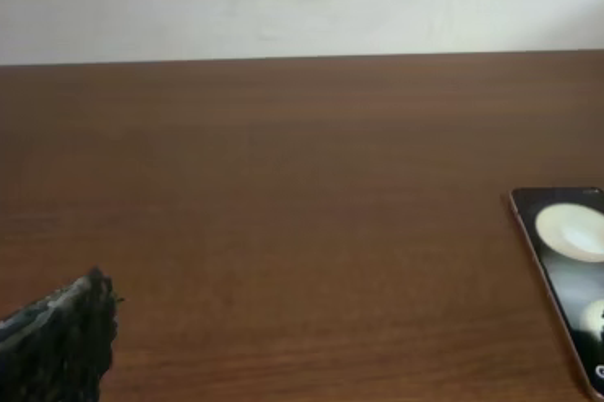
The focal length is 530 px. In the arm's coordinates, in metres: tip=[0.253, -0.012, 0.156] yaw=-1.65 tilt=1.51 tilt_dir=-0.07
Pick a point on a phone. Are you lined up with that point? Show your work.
Phone: at (591, 257)
Going straight down, the gripper lands: below the image
Offset right in the image ≈ 0.138 m
Offset up in the image ≈ 0.182 m
Image right, in the arm's axes = (cos(yaw), sin(yaw)) = (cos(-1.65), sin(-1.65)) = (-0.079, -0.997)
Image up, in the arm's axes = (-sin(yaw), cos(yaw)) = (0.997, -0.079)
Move = offset right × image right + offset up × image up = 0.138 × (-0.079, -0.997) + 0.182 × (0.997, -0.079) = (0.171, -0.152) m
Goal = tip + move = (0.253, -0.012) + (0.171, -0.152) = (0.424, -0.164) m
Length of the move = √(0.171² + (-0.152)²) = 0.229 m
Lined up (within 0.02 m)? 0.229 ≥ 0.02, so no
